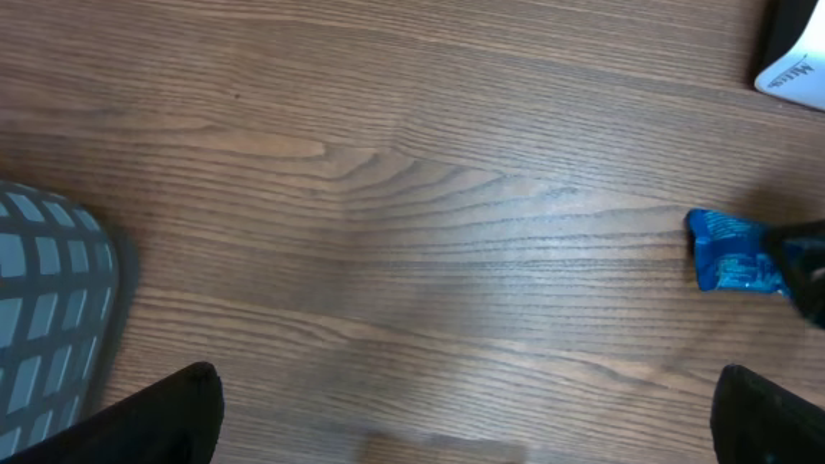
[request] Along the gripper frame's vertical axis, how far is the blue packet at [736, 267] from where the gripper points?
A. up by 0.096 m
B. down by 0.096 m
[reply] B. down by 0.096 m
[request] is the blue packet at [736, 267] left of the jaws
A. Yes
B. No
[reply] B. No
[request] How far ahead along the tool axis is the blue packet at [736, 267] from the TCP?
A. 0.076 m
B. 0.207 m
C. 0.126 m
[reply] B. 0.207 m
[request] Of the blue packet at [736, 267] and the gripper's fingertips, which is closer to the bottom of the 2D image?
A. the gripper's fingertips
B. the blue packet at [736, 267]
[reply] A. the gripper's fingertips
